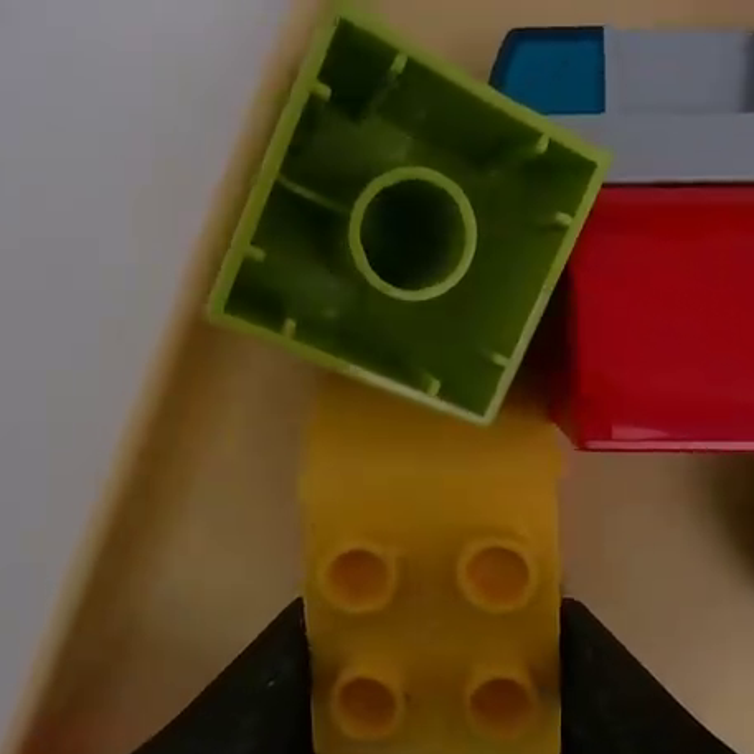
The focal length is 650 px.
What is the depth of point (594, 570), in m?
0.10
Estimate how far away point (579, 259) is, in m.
0.07
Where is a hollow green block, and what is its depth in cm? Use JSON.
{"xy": [413, 231], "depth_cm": 7.5}
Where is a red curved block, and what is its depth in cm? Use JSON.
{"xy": [733, 322], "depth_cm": 6.3}
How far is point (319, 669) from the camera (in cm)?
7.6
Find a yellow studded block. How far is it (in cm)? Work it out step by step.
Pixel: (433, 578)
Opposite edges: (304, 586), (558, 586)
Span in pixels = 558 - 304 = 254 px
True span ~ 3.0 cm
Distance = focal length * true span / span in pixels = 650 * 3.0 / 254 = 7.7 cm
